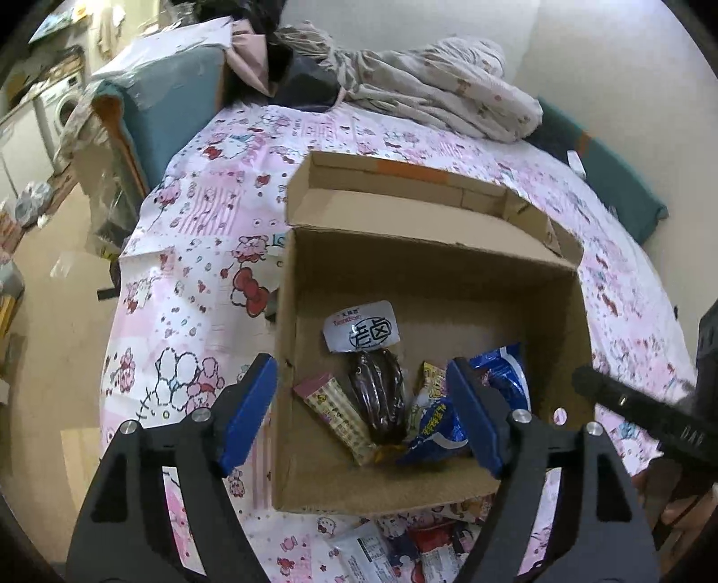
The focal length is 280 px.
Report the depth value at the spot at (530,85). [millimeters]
Close to 1043 millimeters.
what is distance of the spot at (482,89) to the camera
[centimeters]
It's about 66.4 centimeters away.
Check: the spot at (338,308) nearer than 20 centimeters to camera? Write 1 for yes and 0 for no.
0
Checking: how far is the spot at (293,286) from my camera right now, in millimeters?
Somewhere near 209 millimeters.
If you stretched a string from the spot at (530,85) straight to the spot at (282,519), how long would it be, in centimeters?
192.6 centimeters or so.
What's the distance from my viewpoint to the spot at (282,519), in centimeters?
About 17.0 centimeters from the camera.
